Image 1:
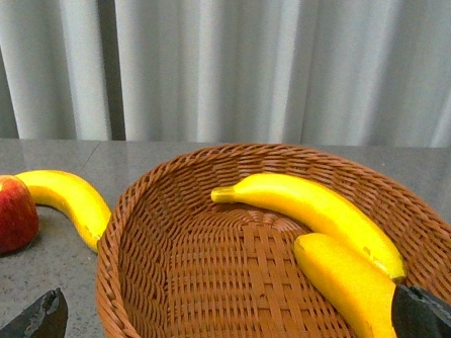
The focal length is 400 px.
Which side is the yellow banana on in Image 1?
Right.
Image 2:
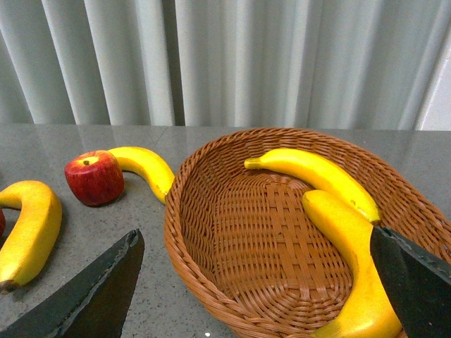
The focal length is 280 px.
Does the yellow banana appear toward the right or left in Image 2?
Right.
